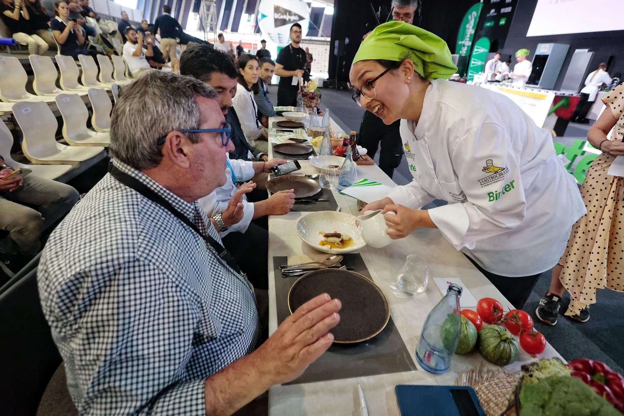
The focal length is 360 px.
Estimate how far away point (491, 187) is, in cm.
99.6
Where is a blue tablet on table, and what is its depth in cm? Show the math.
Position in the image: (437, 401)
Opposite edges: (396, 398), (480, 406)
Size in pixels = √((480 − 396)² + (406 − 398)²) = 84 px
Real size ≈ 17.4 cm
Depth = focal length × real size / size in pixels = 360 × 17.4 / 84 = 74.6 cm
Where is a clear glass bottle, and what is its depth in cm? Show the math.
Position in the image: (440, 333)
Opposite edges: (429, 371), (455, 284)
Size in pixels = √((455 − 429)² + (371 − 284)²) = 91 px
Real size ≈ 20.5 cm
Depth = focal length × real size / size in pixels = 360 × 20.5 / 91 = 81.1 cm
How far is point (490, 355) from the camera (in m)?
0.837
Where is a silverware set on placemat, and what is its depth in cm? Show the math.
Position in the image: (312, 266)
Opposite edges: (281, 271), (352, 267)
Size in pixels = √((352 − 281)² + (271 − 267)²) = 71 px
Real size ≈ 21.9 cm
Depth = focal length × real size / size in pixels = 360 × 21.9 / 71 = 111.0 cm
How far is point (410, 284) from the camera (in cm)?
106.2
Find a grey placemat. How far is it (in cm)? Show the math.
Position in the image: (348, 354)
Opposite edges: (273, 265), (388, 373)
Size in pixels = √((388 − 273)² + (373 − 265)²) = 158 px
Real size ≈ 37.4 cm
Depth = focal length × real size / size in pixels = 360 × 37.4 / 158 = 85.2 cm
